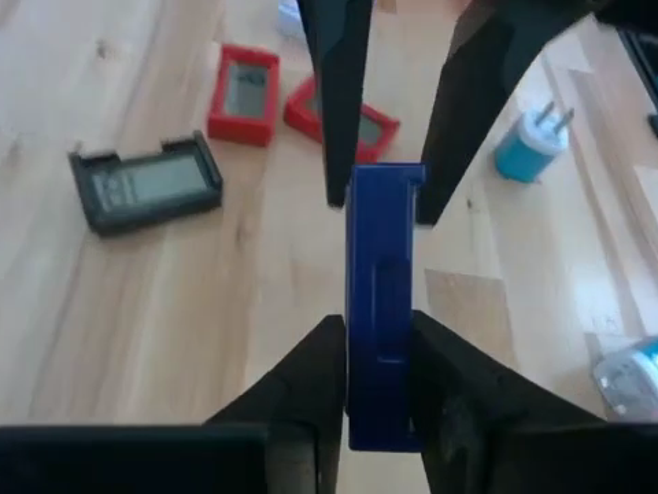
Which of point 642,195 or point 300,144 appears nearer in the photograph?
point 300,144

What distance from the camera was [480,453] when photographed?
61 millimetres

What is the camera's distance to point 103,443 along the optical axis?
1.38 inches

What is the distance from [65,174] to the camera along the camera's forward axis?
21.3 cm

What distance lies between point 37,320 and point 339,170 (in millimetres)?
145

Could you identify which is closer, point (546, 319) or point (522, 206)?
point (546, 319)

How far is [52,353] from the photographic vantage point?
17.3 cm

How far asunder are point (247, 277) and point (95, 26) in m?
0.188

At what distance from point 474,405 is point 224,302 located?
0.153 meters

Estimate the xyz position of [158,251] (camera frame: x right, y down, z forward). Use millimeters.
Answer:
(-78, 2, 205)

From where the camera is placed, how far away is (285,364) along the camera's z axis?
0.077m

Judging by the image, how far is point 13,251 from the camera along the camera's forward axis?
189 millimetres

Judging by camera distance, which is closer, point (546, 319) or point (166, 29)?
point (546, 319)

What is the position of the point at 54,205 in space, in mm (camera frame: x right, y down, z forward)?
(-126, -19, 204)

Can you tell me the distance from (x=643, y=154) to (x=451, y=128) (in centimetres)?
30.9

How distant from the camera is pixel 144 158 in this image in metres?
0.214

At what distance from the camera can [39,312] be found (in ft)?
0.590

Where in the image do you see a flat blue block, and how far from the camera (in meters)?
(384,294), 0.094 meters
